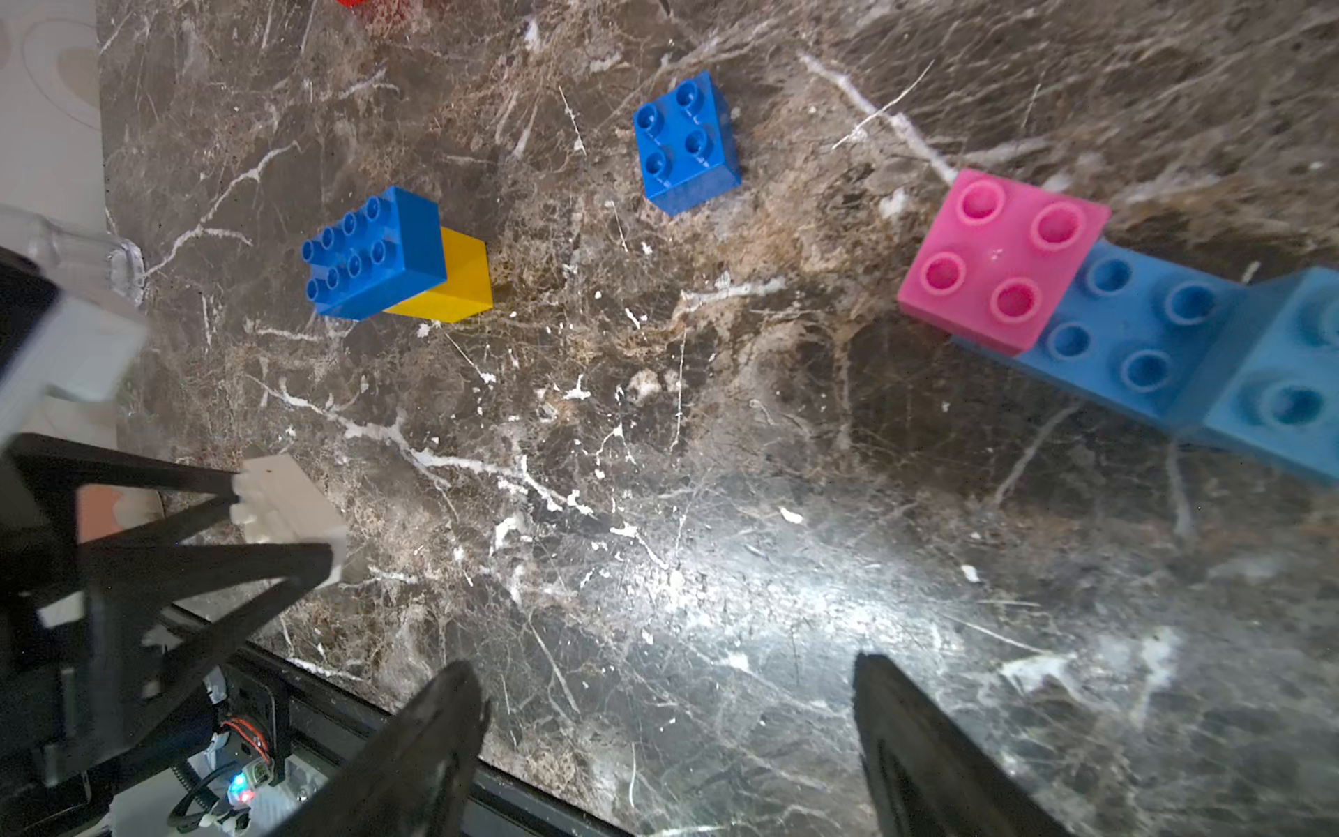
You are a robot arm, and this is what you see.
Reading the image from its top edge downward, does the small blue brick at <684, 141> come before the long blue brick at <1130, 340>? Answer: yes
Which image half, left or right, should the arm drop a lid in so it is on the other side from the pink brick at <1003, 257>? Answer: left
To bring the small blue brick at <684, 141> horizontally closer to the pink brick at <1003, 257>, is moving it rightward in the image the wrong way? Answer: no
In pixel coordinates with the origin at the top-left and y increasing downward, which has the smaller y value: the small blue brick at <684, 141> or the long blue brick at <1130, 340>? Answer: the small blue brick
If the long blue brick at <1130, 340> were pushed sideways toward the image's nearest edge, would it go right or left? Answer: right
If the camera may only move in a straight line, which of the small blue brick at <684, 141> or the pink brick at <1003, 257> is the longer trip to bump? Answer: the small blue brick
